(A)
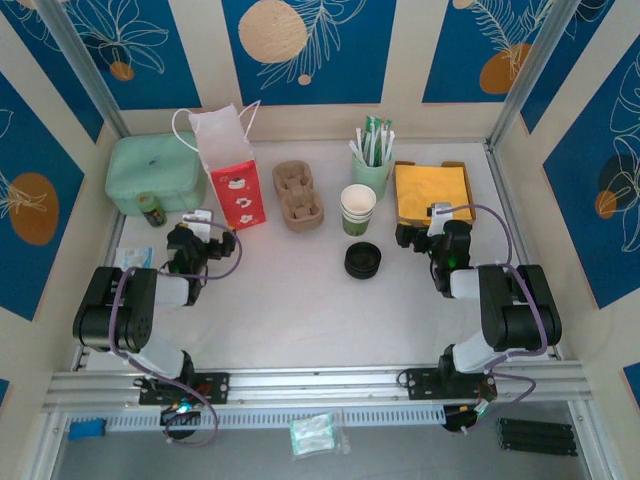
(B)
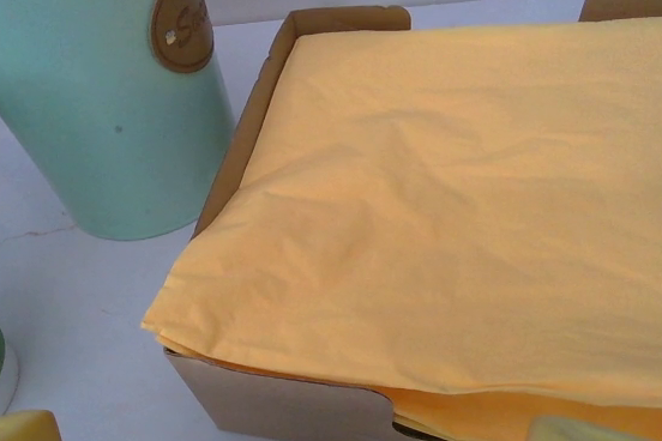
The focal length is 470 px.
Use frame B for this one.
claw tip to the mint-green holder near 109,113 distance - 15 cm
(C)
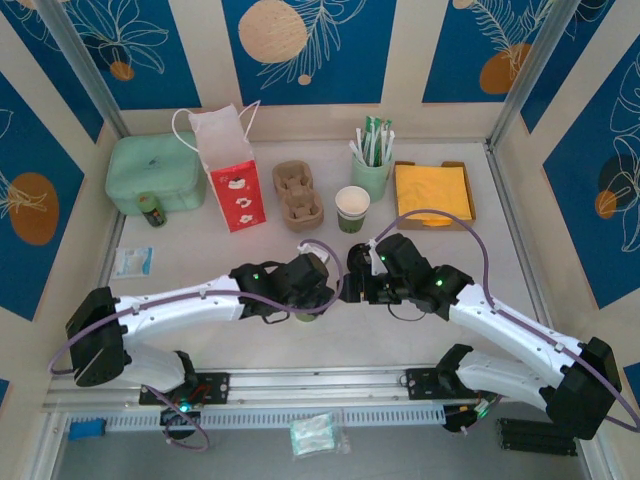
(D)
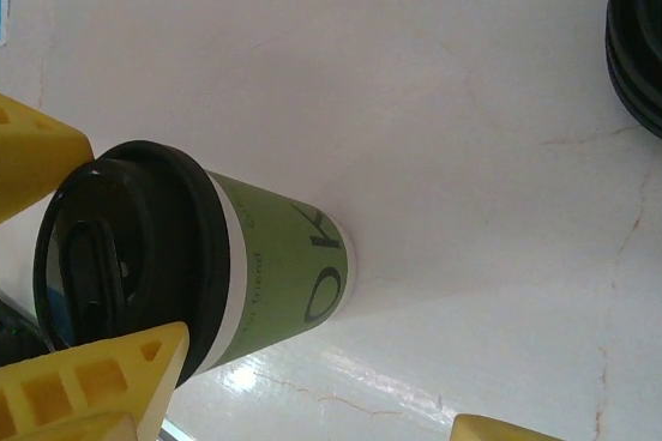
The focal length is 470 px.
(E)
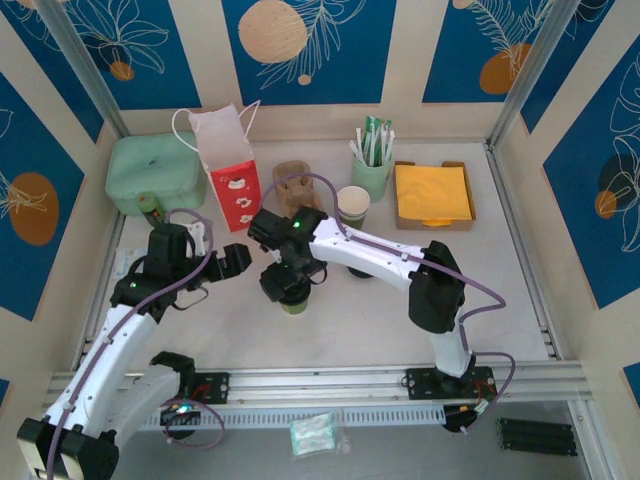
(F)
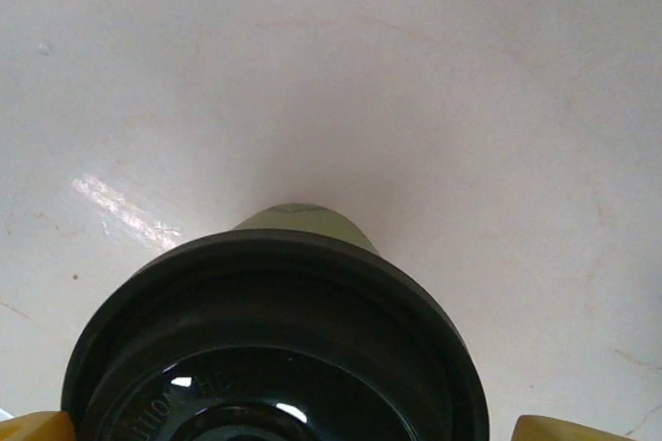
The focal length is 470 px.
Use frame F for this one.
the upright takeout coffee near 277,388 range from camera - 8 cm
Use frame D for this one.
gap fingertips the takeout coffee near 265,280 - 7 cm
